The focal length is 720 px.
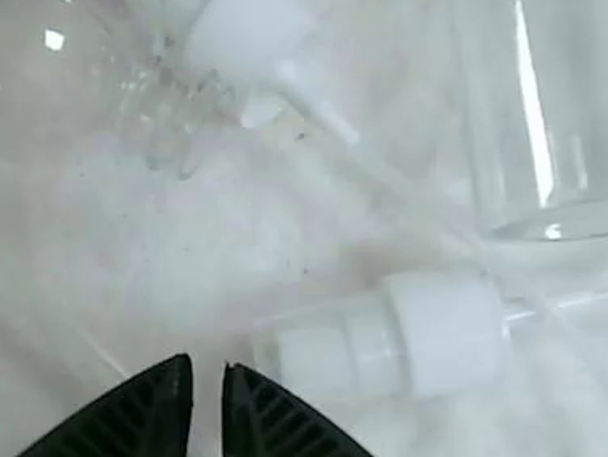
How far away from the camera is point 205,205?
0.169 m

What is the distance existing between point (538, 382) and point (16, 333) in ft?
0.392

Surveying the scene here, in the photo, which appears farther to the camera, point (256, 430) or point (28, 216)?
point (28, 216)

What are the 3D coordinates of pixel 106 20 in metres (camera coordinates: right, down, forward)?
(-0.046, -0.048, 0.169)

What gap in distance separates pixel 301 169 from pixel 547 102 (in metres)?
0.059

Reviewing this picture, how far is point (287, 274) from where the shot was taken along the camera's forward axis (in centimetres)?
16.9

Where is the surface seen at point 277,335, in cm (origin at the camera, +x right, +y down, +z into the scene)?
(-0.6, 2.3, 15.8)

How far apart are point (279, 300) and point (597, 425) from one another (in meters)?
0.078

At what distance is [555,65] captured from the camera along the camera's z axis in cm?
17.7

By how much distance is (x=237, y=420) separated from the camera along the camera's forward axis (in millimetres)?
125

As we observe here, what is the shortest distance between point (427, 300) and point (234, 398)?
0.170 ft

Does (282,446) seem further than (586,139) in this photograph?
No

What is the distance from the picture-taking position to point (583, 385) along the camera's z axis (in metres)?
0.170

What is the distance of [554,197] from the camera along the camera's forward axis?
0.174 metres

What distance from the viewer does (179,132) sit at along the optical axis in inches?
6.71

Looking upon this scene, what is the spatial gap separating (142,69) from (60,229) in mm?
42

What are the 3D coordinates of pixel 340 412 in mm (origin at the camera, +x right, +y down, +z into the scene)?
(8, 43, 166)

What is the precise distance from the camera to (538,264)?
0.571 feet

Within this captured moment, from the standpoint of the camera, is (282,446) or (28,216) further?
(28,216)

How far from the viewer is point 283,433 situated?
11.4 cm

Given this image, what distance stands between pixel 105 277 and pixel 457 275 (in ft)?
0.262
